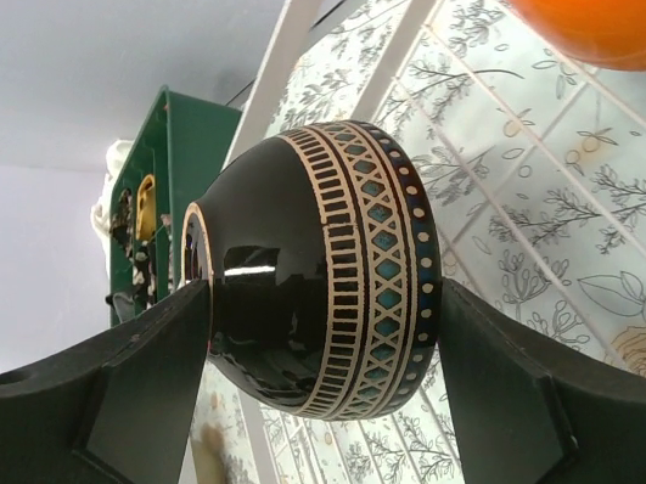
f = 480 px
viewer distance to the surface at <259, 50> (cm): 45.9
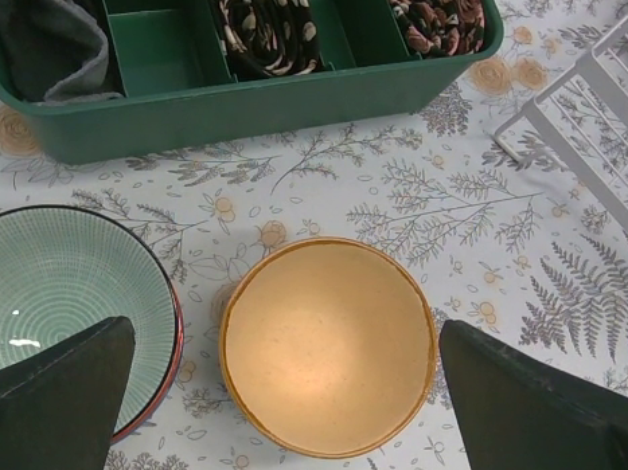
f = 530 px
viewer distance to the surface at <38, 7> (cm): 28.4
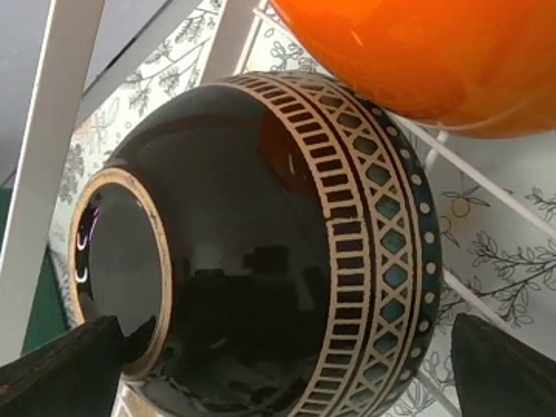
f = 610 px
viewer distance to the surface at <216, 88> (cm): 14.7
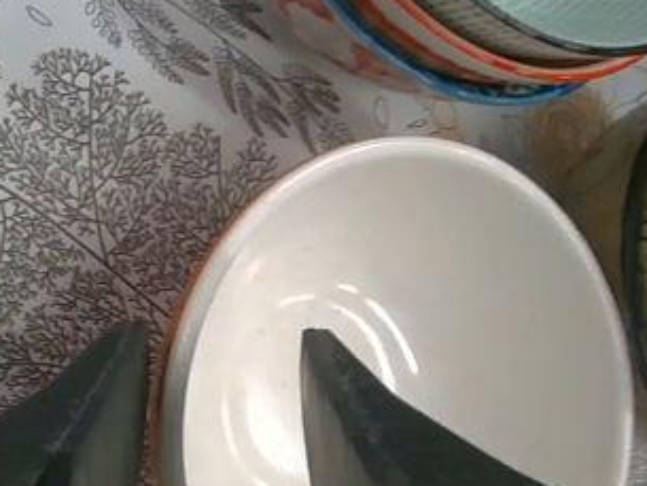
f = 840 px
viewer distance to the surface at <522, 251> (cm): 19.5
